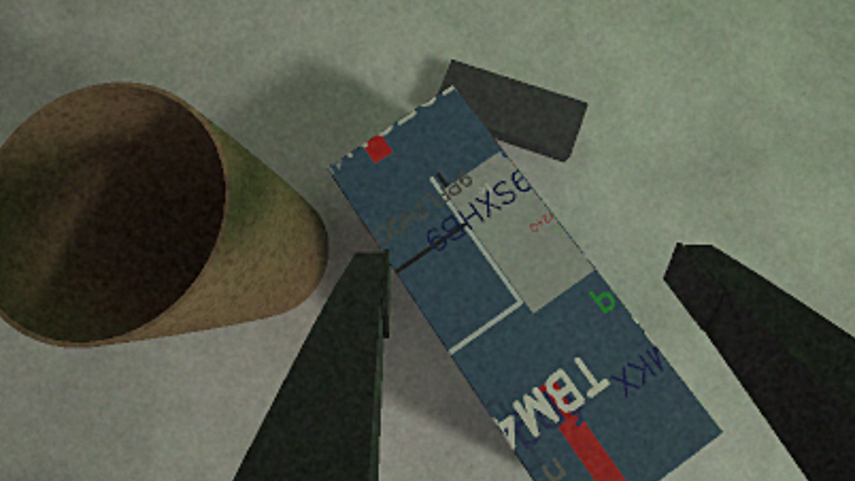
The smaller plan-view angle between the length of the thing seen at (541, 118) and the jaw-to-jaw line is 23 degrees.
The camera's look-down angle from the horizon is 82 degrees.
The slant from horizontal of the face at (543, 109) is 0 degrees.
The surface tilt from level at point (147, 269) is 88 degrees.
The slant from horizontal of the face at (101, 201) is 89 degrees.
